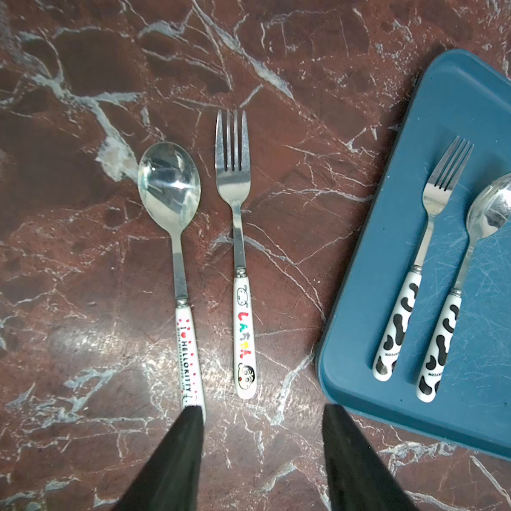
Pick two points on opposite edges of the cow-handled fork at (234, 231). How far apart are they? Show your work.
Real size ≈ 18.2 cm
Edges: (230, 112), (241, 397)
Size in pixels = √((241 - 230)² + (397 - 112)²) = 285 px
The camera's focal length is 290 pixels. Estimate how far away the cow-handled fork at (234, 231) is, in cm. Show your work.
Depth = focal length × real size / size in pixels = 290 × 18.2 / 285 = 18.5 cm
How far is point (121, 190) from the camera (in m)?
0.180
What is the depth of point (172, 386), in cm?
19.8
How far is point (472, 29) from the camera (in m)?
0.229
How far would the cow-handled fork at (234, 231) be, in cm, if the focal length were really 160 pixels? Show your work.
Depth = focal length × real size / size in pixels = 160 × 18.2 / 285 = 10.2 cm
